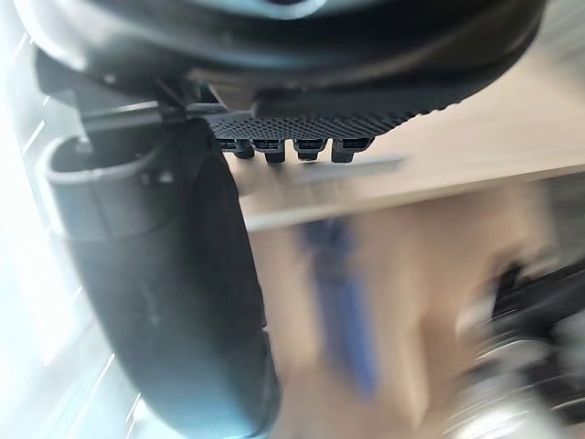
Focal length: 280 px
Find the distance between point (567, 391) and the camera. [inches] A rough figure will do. I'd estimate 8in.
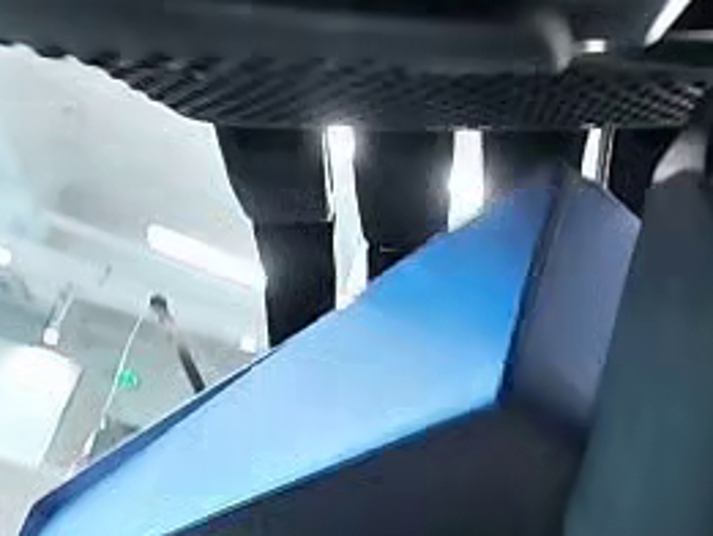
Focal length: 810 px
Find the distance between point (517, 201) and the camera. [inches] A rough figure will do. I'd estimate 3in.
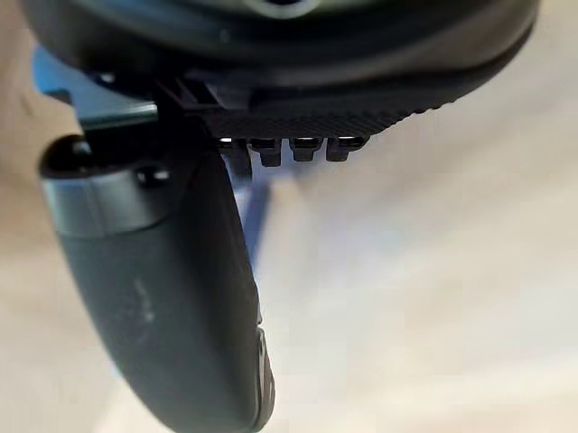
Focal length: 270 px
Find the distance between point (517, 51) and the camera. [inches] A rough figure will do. I'd estimate 3in.
